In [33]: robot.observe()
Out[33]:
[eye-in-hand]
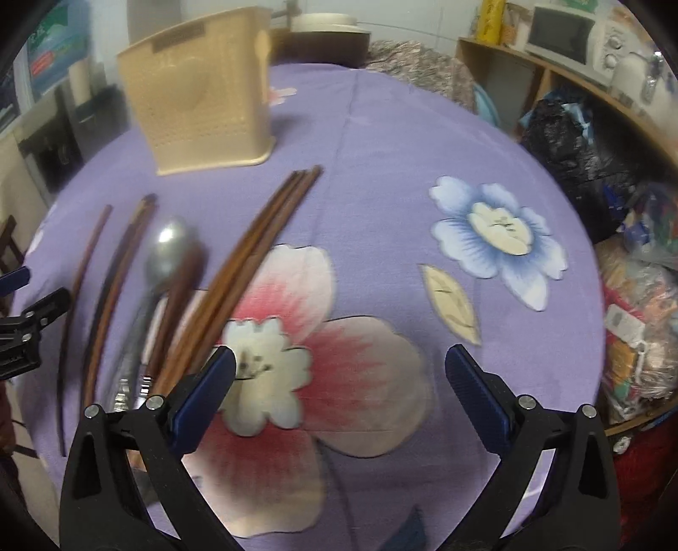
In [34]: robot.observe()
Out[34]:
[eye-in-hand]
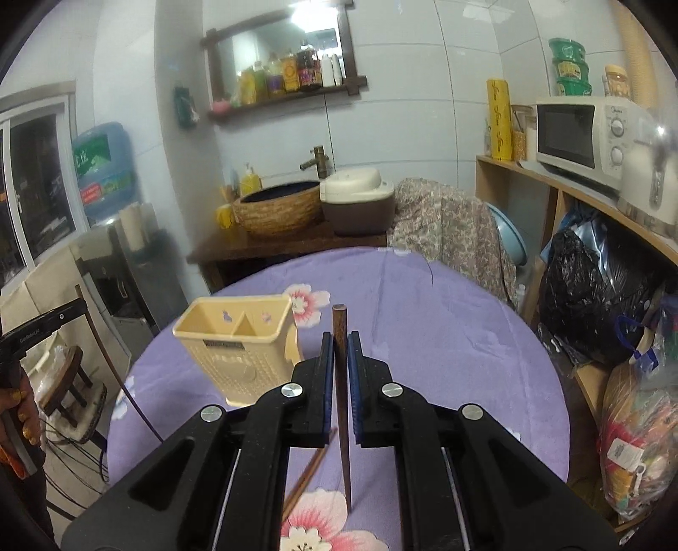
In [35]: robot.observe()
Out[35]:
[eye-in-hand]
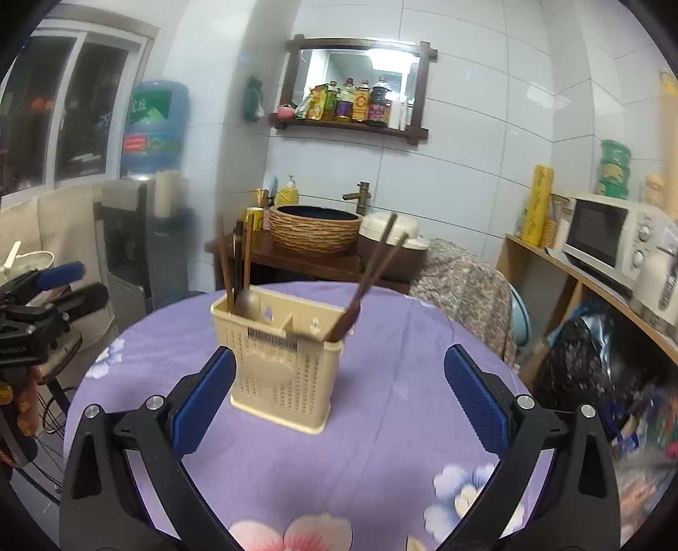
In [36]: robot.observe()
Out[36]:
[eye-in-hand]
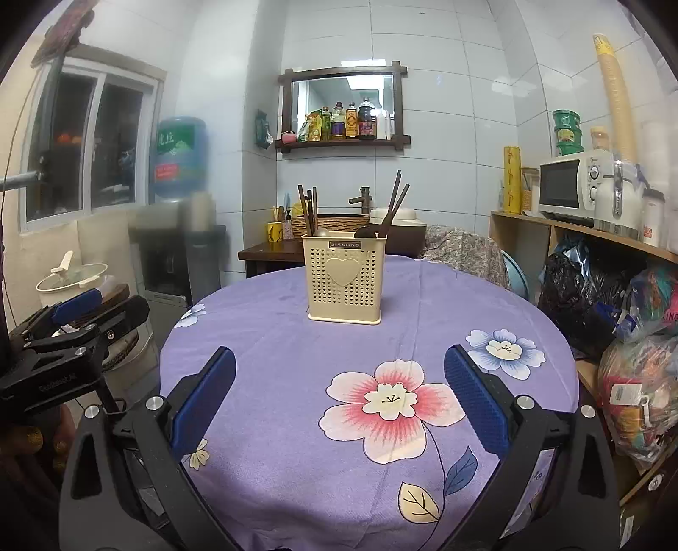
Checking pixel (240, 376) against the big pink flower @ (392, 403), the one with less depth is the big pink flower @ (392, 403).
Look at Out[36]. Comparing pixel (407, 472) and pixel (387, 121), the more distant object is pixel (387, 121).
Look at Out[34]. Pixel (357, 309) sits 49.2 centimetres from the camera.
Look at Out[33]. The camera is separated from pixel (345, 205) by 19.4 centimetres.
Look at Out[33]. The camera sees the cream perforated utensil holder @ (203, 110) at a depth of 17.3 centimetres.
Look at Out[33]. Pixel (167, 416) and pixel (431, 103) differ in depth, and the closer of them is pixel (167, 416).
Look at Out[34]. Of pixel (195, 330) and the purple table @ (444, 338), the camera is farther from the purple table @ (444, 338).
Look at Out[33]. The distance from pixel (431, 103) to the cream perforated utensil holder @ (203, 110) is 37.2 centimetres.
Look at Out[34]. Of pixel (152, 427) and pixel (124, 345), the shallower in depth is pixel (152, 427).
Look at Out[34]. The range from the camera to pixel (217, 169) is 115.1 centimetres.
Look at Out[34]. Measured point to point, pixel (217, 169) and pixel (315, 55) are 73.1 centimetres apart.
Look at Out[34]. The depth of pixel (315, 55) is 81.5 centimetres.
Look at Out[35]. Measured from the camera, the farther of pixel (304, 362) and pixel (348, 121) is pixel (348, 121).
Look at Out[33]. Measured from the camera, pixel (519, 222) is 19.7 centimetres away.
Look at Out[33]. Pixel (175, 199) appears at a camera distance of 19.7 centimetres.
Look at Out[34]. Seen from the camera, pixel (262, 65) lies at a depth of 86.7 centimetres.
